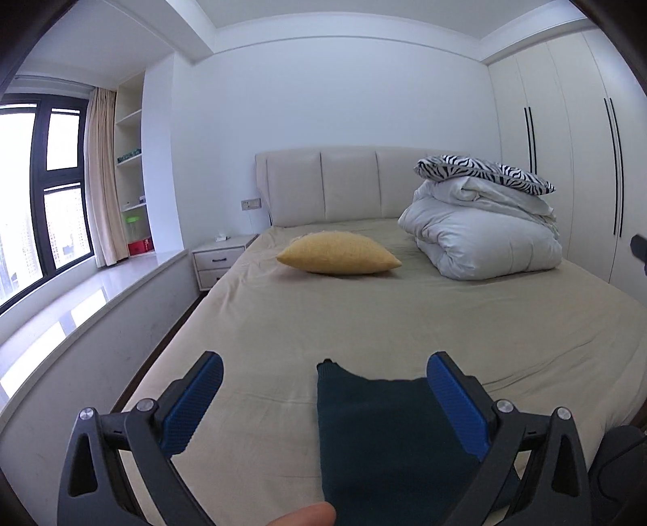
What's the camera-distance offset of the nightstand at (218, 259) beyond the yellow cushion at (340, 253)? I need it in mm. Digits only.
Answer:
1013
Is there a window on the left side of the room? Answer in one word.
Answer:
Yes
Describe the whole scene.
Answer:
This is a bright bedroom with white walls, a large beige bed, white wardrobes on the right and a window with a wide sill on the left. Cushions and a folded white duvet topped with a zebra-striped pillow rest on the bed. Two dark gripper jaws with blue pads reach in from the bottom of the view.
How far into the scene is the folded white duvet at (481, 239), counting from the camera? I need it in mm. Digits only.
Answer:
665
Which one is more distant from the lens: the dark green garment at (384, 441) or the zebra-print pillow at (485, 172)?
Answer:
zebra-print pillow
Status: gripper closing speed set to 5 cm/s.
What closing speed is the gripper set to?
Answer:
5 cm/s
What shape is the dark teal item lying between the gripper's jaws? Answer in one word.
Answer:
Square
